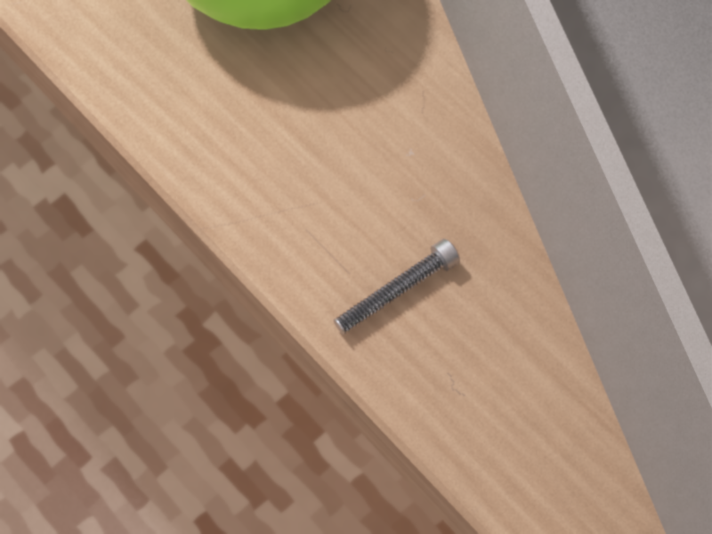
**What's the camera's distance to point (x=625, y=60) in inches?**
16.2

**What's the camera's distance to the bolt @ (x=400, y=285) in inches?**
14.7

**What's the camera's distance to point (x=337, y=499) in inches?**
41.8

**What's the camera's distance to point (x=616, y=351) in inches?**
13.6

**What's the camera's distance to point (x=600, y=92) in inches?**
16.0

